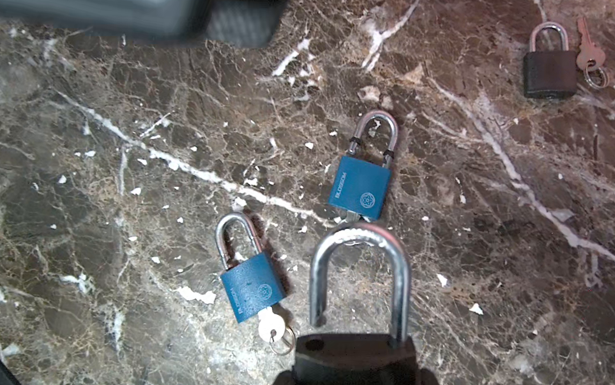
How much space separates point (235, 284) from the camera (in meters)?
0.241

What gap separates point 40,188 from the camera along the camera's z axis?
312mm

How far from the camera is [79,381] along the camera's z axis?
0.909ft

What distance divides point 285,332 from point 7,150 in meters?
0.286

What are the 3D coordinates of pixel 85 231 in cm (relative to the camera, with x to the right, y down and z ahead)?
(-17.6, 3.0, 29.5)

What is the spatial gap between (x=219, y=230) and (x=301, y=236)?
61 millimetres

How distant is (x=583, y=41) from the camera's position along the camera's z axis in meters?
0.213

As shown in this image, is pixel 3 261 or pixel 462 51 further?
pixel 3 261

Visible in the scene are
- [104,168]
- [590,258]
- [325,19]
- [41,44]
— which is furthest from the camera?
[41,44]

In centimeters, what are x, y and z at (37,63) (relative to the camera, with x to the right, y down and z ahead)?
(-23.6, -10.7, 33.3)

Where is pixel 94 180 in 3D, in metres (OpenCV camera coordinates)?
(-0.172, -0.009, 0.300)

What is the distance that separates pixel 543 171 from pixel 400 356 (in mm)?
198

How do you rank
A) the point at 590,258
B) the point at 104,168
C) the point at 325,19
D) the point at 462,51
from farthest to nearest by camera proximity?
1. the point at 104,168
2. the point at 325,19
3. the point at 462,51
4. the point at 590,258

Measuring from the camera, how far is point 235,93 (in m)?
0.279

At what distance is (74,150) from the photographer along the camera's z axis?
30.9 centimetres

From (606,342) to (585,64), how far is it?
17.5 cm

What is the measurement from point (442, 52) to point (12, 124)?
37.0cm

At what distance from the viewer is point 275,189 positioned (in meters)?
0.259

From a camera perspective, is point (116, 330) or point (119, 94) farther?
point (119, 94)

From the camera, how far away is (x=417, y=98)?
0.241 meters

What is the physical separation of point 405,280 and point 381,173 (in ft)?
0.488

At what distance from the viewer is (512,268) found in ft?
0.681

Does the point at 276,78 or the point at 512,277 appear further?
the point at 276,78
